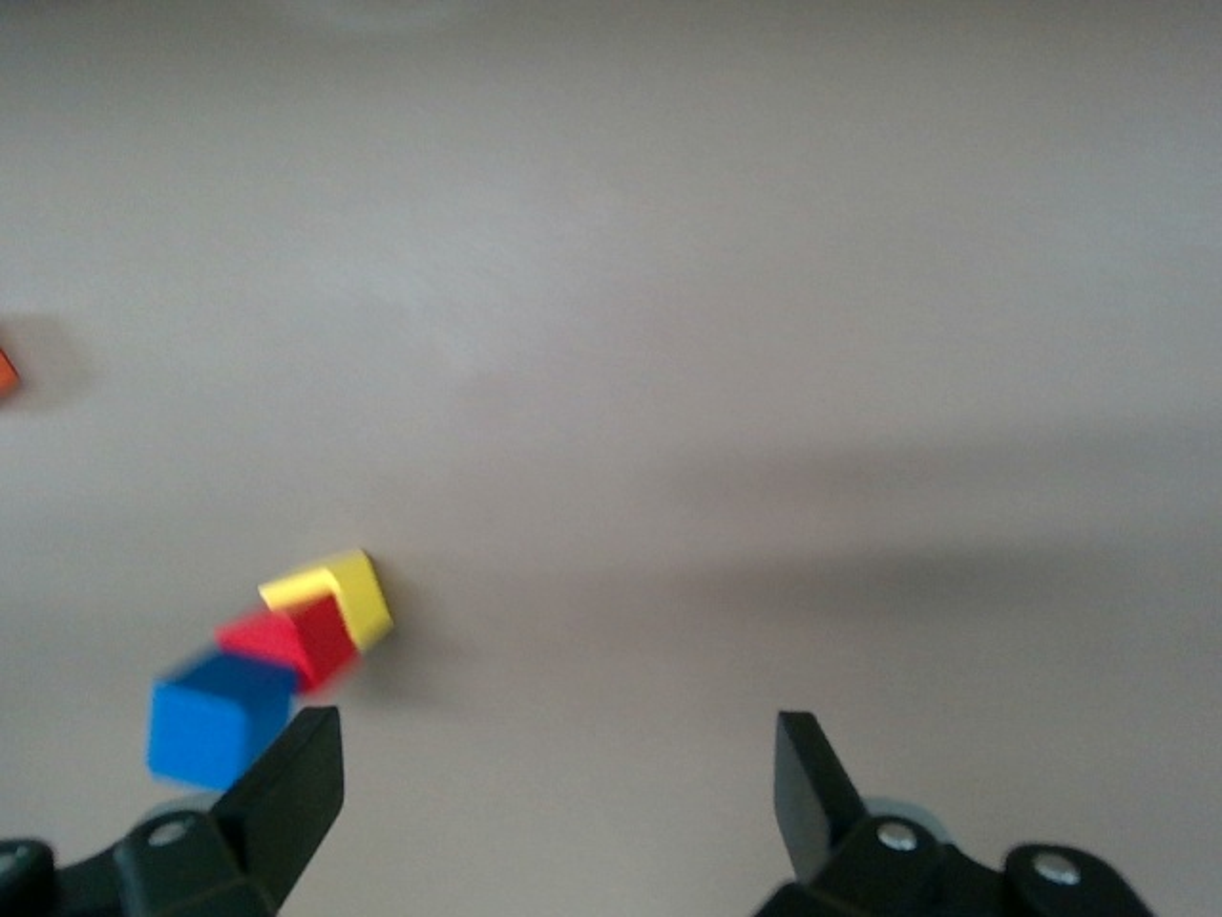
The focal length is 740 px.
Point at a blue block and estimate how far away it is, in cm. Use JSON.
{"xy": [222, 705], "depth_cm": 35.3}
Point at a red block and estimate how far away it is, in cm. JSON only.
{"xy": [302, 639], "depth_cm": 39.8}
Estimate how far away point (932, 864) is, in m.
0.099
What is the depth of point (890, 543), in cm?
45.4
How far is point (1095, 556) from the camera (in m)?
0.442
